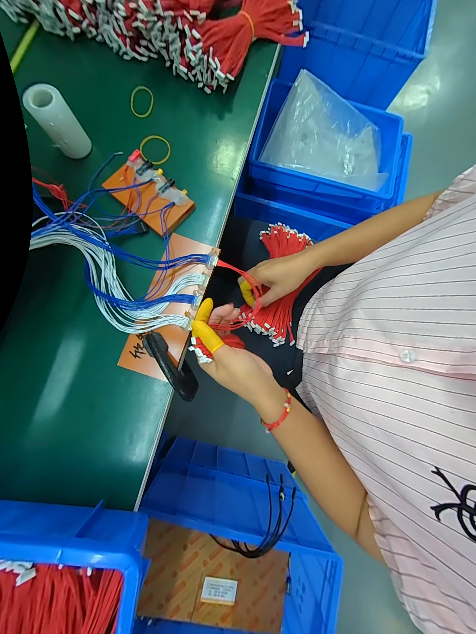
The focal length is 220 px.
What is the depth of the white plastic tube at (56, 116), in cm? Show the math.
Opposite edges: (30, 86), (87, 155)
Real span ≈ 12.6 cm
Apparent span = sqrt((87 - 30)^2 + (155 - 86)^2) = 89 px
Depth = focal length * real span / apparent span = 220 * 12.6 / 89 = 31.1 cm
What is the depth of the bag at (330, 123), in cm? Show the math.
Opposite edges: (273, 124), (387, 175)
Real span ≈ 37.9 cm
Apparent span = sqrt((387 - 273)^2 + (175 - 124)^2) = 125 px
Depth = focal length * real span / apparent span = 220 * 37.9 / 125 = 66.7 cm
